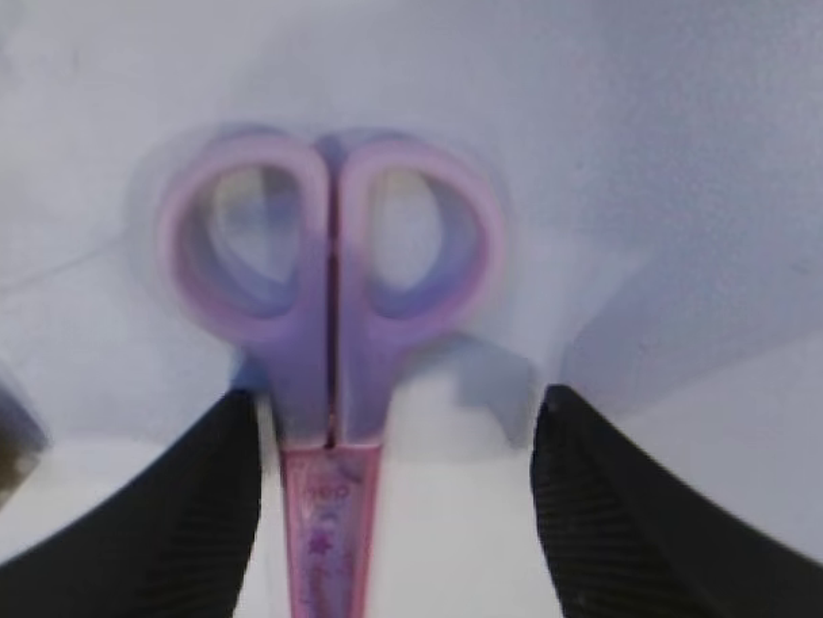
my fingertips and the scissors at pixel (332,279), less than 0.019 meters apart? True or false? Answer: false
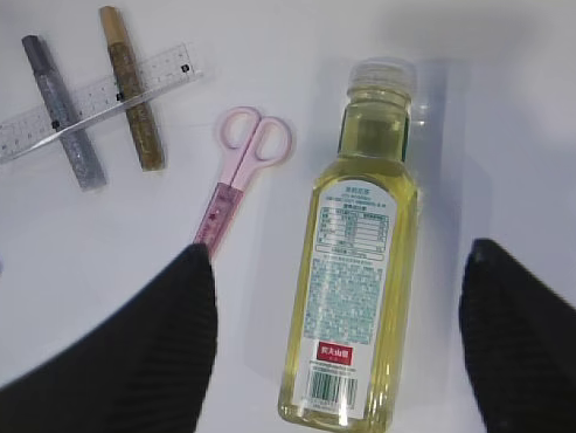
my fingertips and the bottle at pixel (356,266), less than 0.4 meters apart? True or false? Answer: true
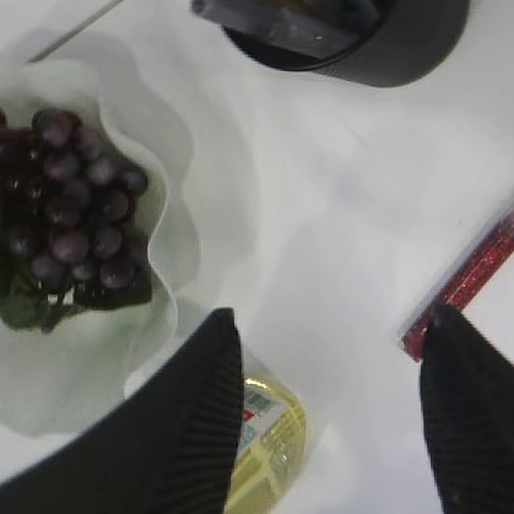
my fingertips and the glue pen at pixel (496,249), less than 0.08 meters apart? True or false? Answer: false
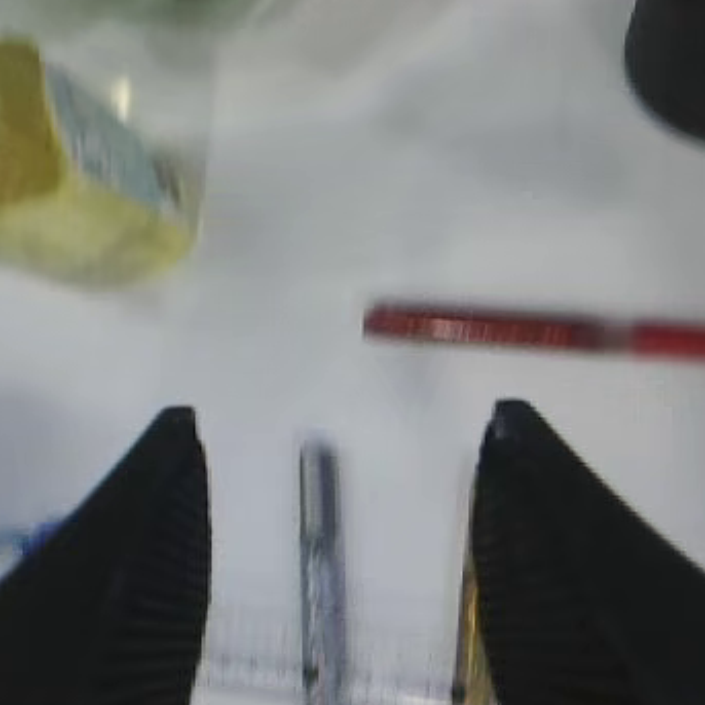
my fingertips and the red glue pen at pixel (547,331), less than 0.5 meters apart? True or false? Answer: true
